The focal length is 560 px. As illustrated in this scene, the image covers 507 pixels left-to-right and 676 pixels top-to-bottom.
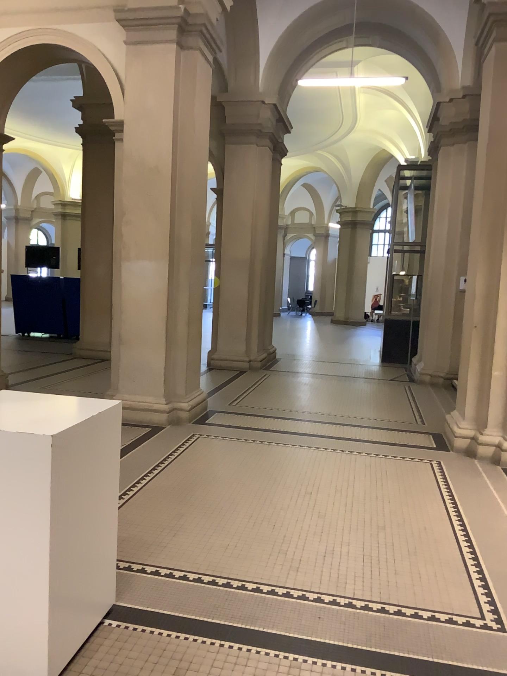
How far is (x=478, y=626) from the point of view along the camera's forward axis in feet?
8.69

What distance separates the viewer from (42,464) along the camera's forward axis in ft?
6.59

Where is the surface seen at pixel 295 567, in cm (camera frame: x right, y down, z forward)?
(24, 130, 309)

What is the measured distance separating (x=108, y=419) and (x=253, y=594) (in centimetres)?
117

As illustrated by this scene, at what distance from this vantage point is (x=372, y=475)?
4625 mm

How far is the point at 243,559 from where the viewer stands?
3.15 m

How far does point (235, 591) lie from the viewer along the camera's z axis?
9.30 feet

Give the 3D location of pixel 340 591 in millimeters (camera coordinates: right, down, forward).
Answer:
(451, 1333, 2877)

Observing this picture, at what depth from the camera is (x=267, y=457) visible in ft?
16.3

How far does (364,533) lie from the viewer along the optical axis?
3.56 metres

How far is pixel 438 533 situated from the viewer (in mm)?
3621

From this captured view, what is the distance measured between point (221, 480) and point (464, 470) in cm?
211

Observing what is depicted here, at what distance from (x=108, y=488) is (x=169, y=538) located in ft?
3.34

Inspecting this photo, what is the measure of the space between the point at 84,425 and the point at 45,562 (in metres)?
0.52

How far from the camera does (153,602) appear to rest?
107 inches

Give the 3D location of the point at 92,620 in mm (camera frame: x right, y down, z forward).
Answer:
(-698, 1265, 2457)
